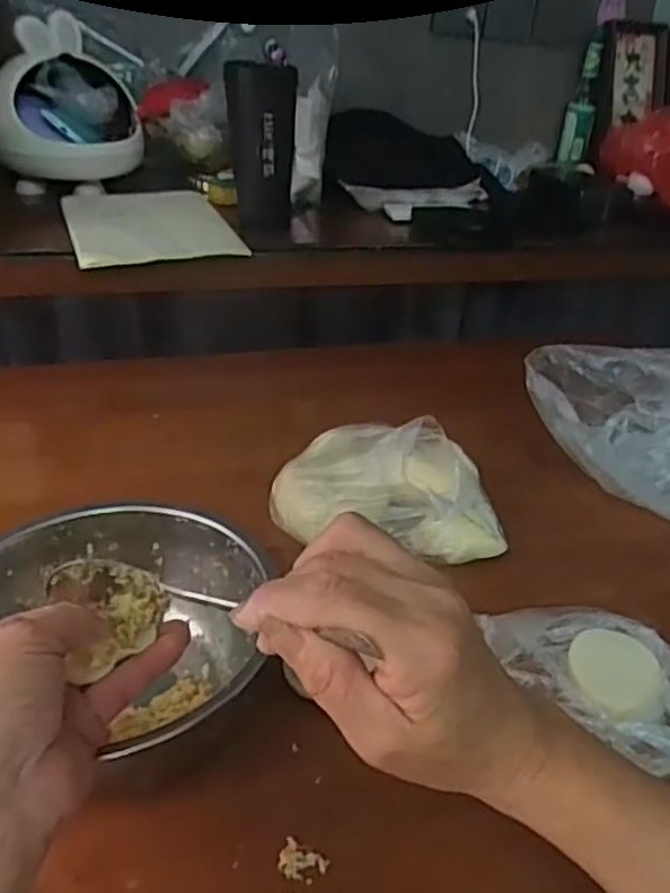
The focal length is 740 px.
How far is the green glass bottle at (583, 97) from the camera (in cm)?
126.5
